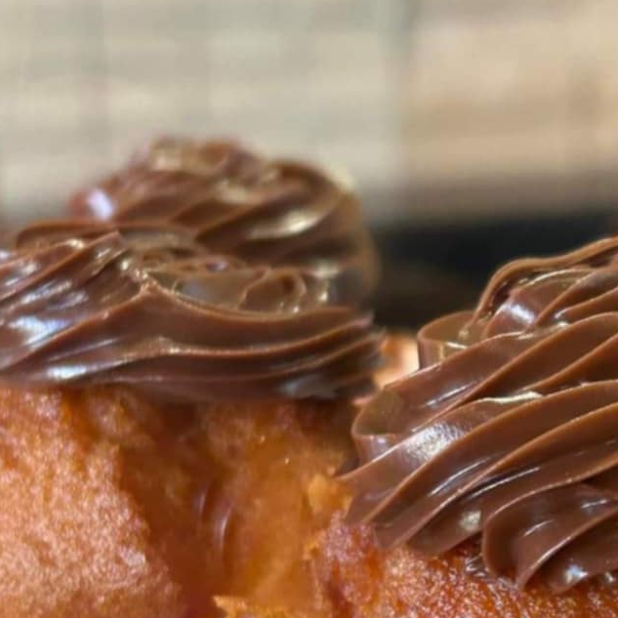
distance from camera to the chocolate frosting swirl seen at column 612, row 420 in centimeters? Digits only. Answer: 20.6
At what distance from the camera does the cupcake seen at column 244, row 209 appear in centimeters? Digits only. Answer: 31.3
